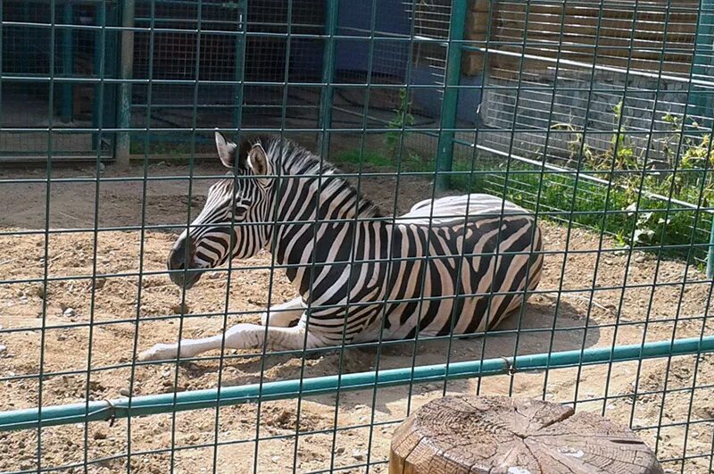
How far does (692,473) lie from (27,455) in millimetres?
2710

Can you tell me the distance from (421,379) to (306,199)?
2676 mm

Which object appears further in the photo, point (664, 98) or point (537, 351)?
point (664, 98)

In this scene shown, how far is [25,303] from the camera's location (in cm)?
549

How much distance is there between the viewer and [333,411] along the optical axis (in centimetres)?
443

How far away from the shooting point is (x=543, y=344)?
5.60 metres

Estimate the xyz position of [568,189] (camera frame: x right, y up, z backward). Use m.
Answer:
(1.92, 0.43, -8.51)

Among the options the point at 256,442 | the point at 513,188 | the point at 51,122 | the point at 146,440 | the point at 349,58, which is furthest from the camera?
the point at 349,58

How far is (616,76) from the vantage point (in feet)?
29.3

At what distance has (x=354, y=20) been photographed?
471 inches

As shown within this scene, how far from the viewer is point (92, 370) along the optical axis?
2.31 m

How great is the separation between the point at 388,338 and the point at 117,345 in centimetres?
154

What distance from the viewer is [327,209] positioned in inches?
207

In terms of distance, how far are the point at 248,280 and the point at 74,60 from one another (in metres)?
5.23

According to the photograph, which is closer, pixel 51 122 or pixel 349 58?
pixel 51 122

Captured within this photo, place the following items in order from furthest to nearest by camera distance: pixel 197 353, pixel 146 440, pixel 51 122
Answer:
pixel 197 353, pixel 146 440, pixel 51 122

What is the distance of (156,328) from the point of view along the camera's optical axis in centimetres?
547

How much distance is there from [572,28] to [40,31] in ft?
18.6

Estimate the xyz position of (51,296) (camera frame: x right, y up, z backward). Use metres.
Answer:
(-1.84, -0.36, -5.66)

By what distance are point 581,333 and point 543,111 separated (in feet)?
11.0

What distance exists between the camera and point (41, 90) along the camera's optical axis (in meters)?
10.8

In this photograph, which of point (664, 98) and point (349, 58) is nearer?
point (664, 98)

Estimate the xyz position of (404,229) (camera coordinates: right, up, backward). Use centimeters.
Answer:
(28, 4, -554)
